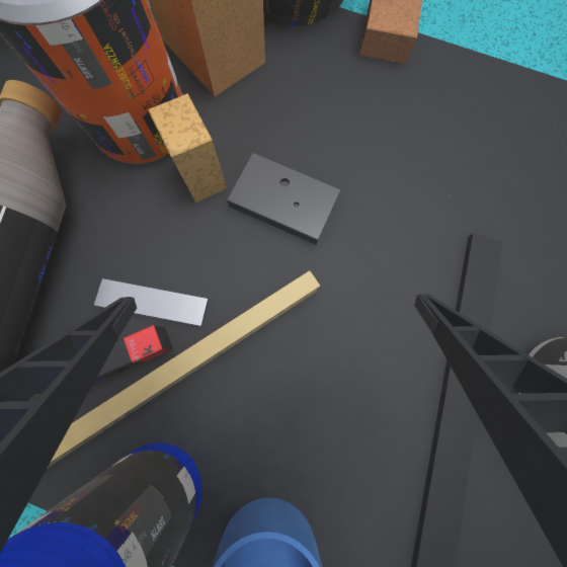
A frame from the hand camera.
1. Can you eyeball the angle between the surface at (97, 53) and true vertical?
0 degrees
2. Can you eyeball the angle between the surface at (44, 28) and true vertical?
1 degree
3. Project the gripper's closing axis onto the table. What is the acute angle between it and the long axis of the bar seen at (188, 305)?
11 degrees
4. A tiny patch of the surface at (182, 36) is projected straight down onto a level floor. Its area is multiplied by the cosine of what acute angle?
90 degrees
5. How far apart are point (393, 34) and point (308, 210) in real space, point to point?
6.1 inches
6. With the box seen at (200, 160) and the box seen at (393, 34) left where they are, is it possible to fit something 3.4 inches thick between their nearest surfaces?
yes
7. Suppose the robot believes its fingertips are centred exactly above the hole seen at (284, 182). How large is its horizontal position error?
4.0 inches
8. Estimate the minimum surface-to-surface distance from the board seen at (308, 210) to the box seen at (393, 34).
4.9 inches
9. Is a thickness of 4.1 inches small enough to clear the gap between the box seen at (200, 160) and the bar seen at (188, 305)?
no
